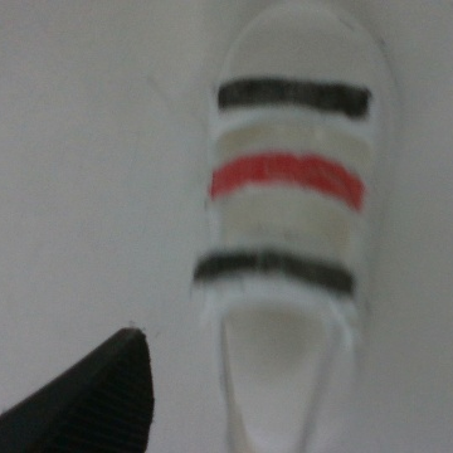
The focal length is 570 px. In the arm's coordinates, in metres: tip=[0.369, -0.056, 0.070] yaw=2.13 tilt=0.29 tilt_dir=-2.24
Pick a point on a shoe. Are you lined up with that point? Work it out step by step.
Shoe: at (290, 214)
Going straight down, the gripper lands at: (325, 324)
Gap right in the image ~ -0.011 m
Gap up in the image ~ 0.033 m
Image right, in the arm's axes = (cos(yaw), sin(yaw)) = (cos(2.13), sin(2.13)) = (-0.531, 0.848)
Image up, in the arm's axes = (-sin(yaw), cos(yaw)) = (-0.848, -0.531)
Move = gap right * image right + gap up * image up = -0.011 * (-0.531, 0.848) + 0.033 * (-0.848, -0.531) = (-0.022, -0.027) m
Goal = tip + move = (0.369, -0.056) + (-0.022, -0.027) = (0.347, -0.083) m
Distance to move = sqrt((-0.022)**2 + (-0.027)**2) = 0.035 m
Lined up (within 0.02 m)? 0.035 >= 0.02, so no
